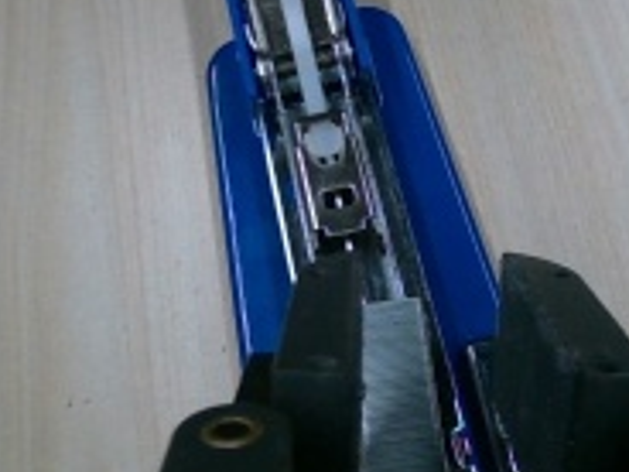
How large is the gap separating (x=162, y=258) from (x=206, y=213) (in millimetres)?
15

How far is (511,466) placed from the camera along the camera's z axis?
5.33 inches

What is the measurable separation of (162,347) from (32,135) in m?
0.066

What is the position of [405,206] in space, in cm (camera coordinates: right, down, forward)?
(2.0, -0.6, 15.9)

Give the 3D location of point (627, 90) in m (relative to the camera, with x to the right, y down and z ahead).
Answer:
(0.075, -0.035, 0.173)

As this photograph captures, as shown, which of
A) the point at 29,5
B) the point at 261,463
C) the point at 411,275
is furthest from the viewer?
the point at 29,5

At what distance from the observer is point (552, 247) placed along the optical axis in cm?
16.3

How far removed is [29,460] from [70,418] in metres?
0.012

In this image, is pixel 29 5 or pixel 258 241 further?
pixel 29 5

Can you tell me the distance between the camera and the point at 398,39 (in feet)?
0.574

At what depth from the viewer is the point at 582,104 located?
17.4 cm

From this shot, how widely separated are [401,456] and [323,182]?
5.8cm

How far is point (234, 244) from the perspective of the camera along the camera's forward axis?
0.163m

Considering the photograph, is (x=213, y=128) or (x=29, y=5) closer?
(x=213, y=128)

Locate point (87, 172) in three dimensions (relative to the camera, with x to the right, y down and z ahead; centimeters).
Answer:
(-5.5, -1.5, 18.7)

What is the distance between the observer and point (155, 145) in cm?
18.6

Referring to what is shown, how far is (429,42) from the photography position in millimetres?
185

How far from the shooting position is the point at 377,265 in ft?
0.456

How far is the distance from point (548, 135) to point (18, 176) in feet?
0.423

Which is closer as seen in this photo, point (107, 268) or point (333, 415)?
point (333, 415)

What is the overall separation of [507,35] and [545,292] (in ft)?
0.370

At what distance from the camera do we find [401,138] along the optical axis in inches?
6.53

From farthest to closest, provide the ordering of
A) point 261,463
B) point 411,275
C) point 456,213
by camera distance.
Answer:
1. point 456,213
2. point 411,275
3. point 261,463
